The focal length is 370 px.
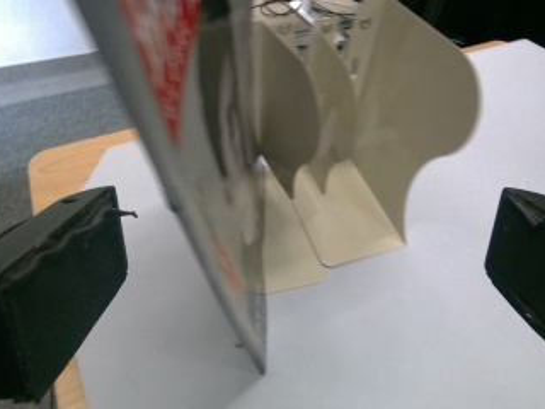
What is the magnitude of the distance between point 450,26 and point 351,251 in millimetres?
1774

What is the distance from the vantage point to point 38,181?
39.9 cm

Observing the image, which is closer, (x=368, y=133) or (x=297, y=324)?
(x=297, y=324)

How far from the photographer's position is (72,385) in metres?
0.260

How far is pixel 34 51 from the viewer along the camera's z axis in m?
1.488

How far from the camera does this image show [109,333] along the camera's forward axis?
283 mm

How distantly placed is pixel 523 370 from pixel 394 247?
5.28 inches

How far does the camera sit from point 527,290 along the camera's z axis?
3.00 inches

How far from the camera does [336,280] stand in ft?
1.040

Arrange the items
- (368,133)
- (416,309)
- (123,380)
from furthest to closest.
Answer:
(368,133), (416,309), (123,380)

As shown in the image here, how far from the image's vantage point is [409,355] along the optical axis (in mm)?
279

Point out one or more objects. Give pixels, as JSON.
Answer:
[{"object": "magazine", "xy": [203, 171]}]

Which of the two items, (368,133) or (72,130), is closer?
(368,133)

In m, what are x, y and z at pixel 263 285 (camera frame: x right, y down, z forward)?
(-0.007, 0.064, 0.295)

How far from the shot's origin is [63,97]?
4.933 feet

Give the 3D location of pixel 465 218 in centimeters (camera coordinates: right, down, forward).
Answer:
(19.6, 1.5, 36.8)

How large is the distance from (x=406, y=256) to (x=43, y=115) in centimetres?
152.9

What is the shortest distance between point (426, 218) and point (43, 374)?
0.360 metres
